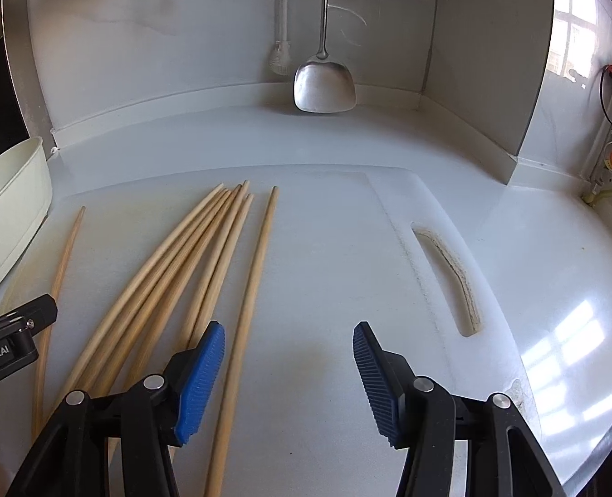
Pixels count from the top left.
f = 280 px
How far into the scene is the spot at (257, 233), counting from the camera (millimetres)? The camera is 186 mm from the spot at (257, 233).
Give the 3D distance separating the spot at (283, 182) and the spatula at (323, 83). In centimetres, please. About 22.6 cm.
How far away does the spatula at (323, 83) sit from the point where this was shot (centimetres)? Close to 35.5 cm.
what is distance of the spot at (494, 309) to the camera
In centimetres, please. 15.4 cm or so.
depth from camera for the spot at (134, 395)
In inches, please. Around 2.4 in.
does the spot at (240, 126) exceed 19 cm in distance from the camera yes
